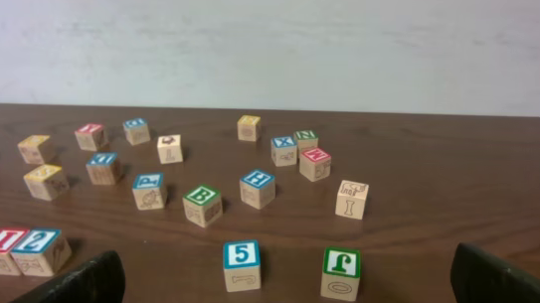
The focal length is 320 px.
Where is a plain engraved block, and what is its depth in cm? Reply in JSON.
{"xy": [354, 191], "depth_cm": 35.0}
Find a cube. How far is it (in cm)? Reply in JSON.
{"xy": [241, 267], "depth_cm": 26.3}
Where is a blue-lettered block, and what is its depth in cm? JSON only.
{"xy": [42, 251], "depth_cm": 27.5}
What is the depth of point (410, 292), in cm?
27.8
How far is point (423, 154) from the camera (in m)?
0.48
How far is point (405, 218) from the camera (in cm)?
35.9
